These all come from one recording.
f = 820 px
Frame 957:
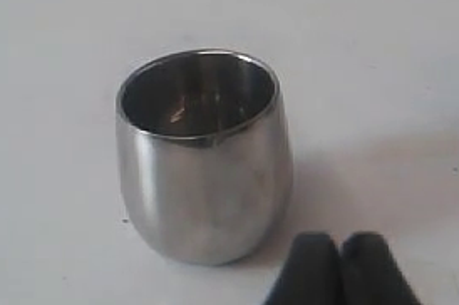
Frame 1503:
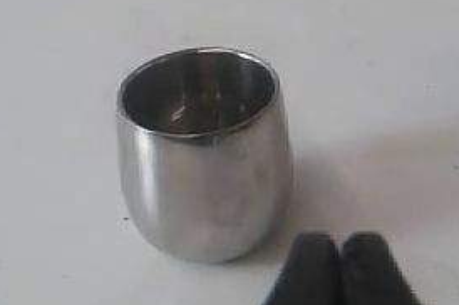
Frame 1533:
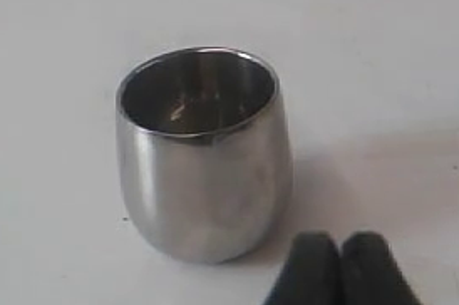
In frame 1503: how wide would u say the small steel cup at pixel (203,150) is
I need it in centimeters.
7.0 centimeters.
